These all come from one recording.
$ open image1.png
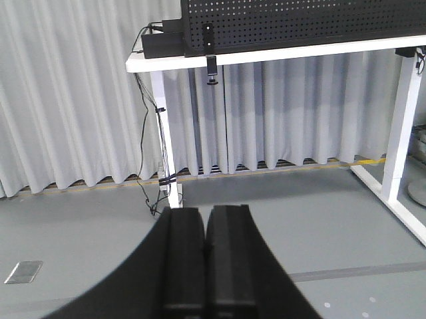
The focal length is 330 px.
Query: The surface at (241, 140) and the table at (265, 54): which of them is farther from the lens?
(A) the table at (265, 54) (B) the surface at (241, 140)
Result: B
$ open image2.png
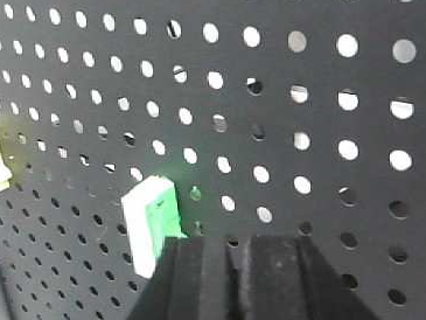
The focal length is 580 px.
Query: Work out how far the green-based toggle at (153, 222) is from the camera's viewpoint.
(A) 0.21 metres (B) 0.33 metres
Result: A
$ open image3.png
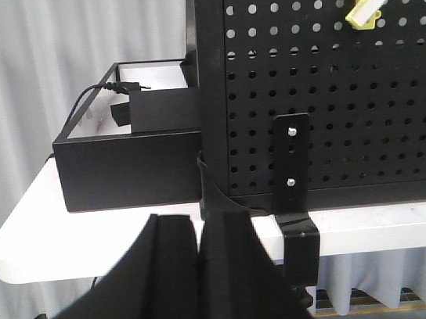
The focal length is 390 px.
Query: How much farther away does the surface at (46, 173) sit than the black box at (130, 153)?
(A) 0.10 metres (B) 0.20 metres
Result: A
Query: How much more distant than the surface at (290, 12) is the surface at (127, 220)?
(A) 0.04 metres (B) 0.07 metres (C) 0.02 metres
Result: B
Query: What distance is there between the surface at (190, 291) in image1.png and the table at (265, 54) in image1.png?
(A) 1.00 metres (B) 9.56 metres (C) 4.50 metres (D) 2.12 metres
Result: A
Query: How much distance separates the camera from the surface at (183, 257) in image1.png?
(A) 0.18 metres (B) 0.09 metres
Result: B
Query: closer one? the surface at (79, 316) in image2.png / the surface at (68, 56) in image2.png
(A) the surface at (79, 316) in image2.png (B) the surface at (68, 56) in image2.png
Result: B
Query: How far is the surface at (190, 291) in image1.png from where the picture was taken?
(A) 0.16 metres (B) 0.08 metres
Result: B
